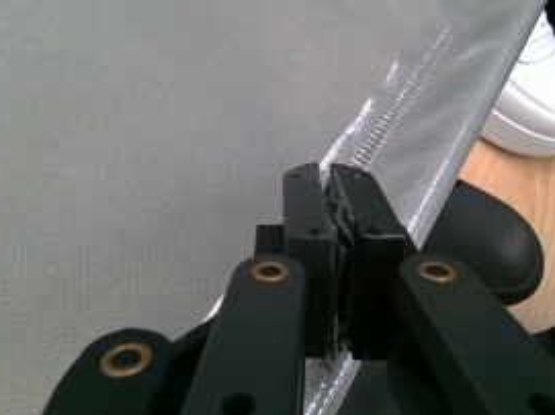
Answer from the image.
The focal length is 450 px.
Point (492, 131) lies at roughly 390mm from the camera.
From where the picture was taken, point (263, 264) is about 79mm away.
Depth comparison of point (285, 311) and point (537, 293): the farther is point (537, 293).
The range from the camera to point (513, 78) is 365mm.
Point (513, 381) sits 52mm from the camera.
The 3D distance between point (537, 293) and point (285, 311) comes to 353mm.
From the lens, point (543, 287) is about 353mm away.
The distance of point (513, 78) from point (543, 287) is about 173mm.
